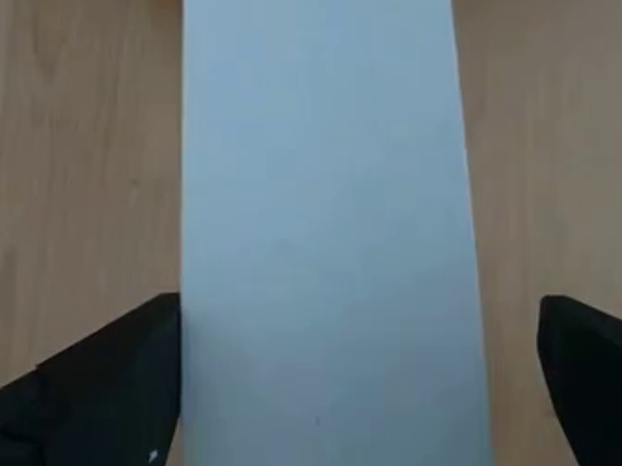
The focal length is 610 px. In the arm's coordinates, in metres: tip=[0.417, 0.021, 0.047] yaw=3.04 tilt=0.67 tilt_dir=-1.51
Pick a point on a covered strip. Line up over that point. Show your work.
Covered strip: at (324, 254)
Spot straight below the gripper: (361, 322)
Gap right in the image ≈ -0.005 m
Gap up in the image ≈ 0.010 m
Image right, in the arm's axes = (cos(yaw), sin(yaw)) = (cos(3.04), sin(3.04)) = (-0.995, 0.101)
Image up, in the arm's axes = (-sin(yaw), cos(yaw)) = (-0.101, -0.995)
Move = gap right × image right + gap up × image up = -0.005 × (-0.995, 0.101) + 0.010 × (-0.101, -0.995) = (0.004, -0.010) m
Goal = tip + move = (0.417, 0.021) + (0.004, -0.010) = (0.421, 0.011) m
Length of the move = √(0.004² + (-0.010)²) = 0.011 m
Lined up to begin with (within 0.02 m)? 0.011 < 0.02, so yes
